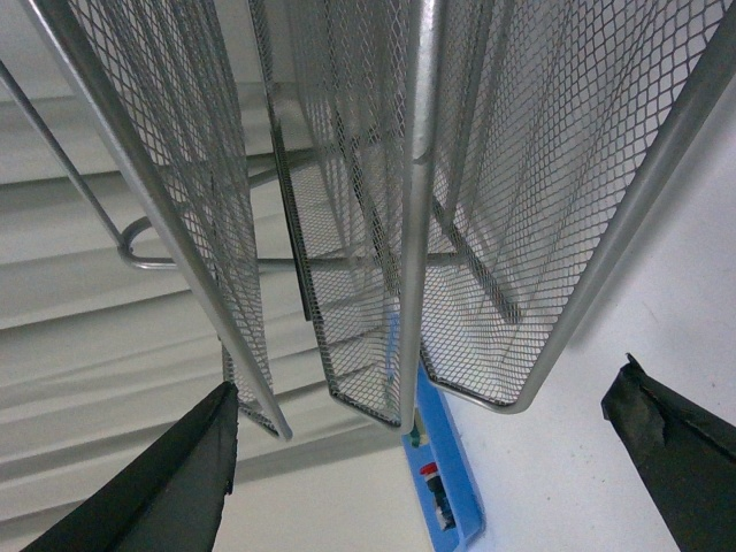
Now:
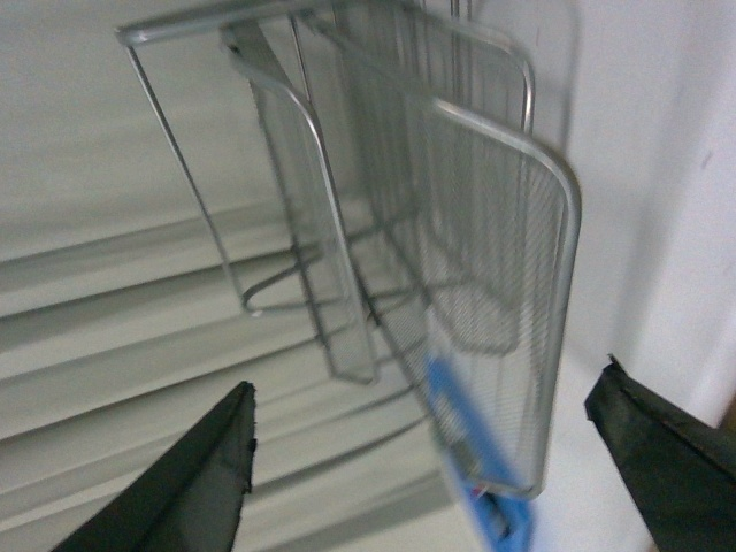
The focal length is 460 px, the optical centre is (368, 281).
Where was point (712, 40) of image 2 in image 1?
out of view
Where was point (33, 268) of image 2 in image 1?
out of view
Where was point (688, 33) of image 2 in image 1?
out of view
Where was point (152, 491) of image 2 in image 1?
on the gripper
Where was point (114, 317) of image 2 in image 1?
out of view
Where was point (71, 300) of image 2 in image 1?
out of view
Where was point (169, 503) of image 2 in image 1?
on the gripper
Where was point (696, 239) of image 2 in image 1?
out of view
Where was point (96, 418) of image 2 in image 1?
out of view
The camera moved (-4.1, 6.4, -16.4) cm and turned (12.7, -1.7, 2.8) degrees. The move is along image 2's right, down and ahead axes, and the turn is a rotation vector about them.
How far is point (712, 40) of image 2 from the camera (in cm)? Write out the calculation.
Same point in image 1: out of view, so can't triangulate
Depth ≈ 21.2 cm
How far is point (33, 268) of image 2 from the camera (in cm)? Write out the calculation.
Same point in image 1: out of view, so can't triangulate
Depth ≈ 56.0 cm
